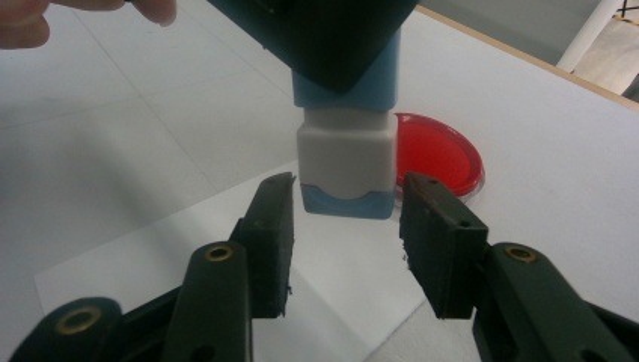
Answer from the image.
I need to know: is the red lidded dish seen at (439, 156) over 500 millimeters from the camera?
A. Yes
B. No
B
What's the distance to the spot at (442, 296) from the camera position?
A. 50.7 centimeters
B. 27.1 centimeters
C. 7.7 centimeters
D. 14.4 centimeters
C
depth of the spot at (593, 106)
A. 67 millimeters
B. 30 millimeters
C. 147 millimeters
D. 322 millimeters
D
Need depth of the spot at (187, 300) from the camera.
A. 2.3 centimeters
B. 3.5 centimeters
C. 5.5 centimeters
C
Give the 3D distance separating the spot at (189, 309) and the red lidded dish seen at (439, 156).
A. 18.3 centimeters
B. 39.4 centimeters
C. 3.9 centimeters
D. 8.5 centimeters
A
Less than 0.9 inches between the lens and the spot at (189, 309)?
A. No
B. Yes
A
